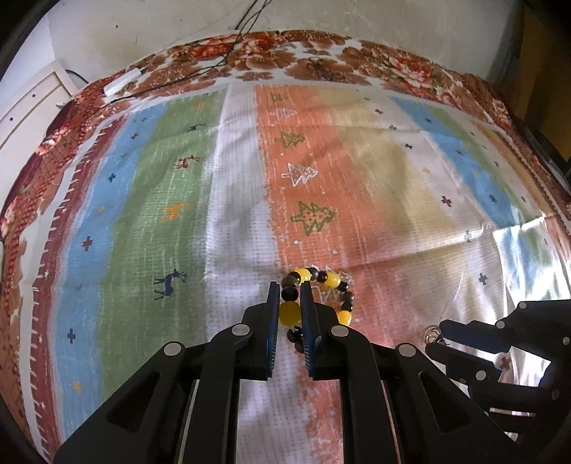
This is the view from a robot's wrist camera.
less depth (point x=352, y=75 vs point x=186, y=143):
point x=186, y=143
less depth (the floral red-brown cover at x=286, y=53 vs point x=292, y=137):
point x=292, y=137
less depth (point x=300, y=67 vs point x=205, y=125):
point x=205, y=125
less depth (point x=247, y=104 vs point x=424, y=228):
point x=424, y=228
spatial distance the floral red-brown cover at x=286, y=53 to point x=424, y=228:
62.4 centimetres
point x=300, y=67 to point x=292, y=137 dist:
36.4 centimetres
